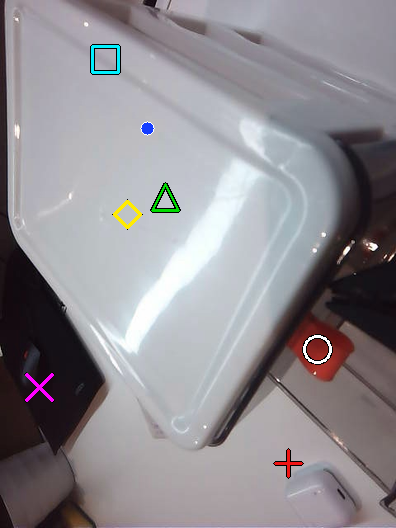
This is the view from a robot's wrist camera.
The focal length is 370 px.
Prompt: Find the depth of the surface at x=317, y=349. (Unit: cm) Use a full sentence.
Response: The surface at x=317, y=349 has a depth from the camera of 12.0 cm.

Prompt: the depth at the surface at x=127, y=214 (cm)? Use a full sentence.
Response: The scene depth at the surface at x=127, y=214 is 13.7 cm.

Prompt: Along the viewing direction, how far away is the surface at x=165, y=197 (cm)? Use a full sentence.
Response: The z-distance from the camera to the surface at x=165, y=197 is 11.9 cm.

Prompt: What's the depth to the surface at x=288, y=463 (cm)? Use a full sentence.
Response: The estimated depth of the surface at x=288, y=463 from the camera is 33.9 cm.

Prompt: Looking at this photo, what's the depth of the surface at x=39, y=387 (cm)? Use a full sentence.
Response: Along the camera's viewing axis, the surface at x=39, y=387 is 72.9 cm out.

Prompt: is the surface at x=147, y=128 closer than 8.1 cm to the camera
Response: no

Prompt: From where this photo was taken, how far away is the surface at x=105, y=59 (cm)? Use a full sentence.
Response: The distance from the camera to the surface at x=105, y=59 is 12.2 cm.

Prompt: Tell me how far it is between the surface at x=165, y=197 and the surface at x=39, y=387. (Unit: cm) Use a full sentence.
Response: The distance from the surface at x=165, y=197 to the surface at x=39, y=387 is 72.8 cm.

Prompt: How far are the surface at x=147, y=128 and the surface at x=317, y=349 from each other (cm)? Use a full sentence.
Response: Measured point to point, the surface at x=147, y=128 and the surface at x=317, y=349 are 8.8 cm apart.

